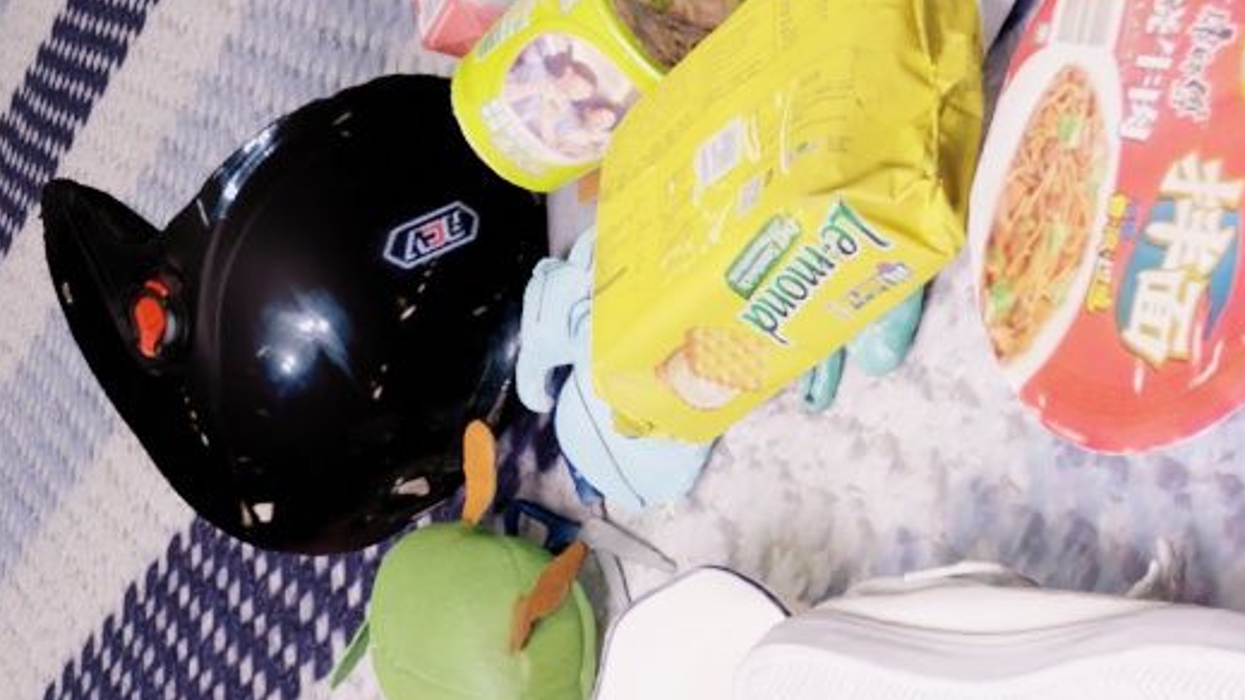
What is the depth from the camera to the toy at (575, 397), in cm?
104.6
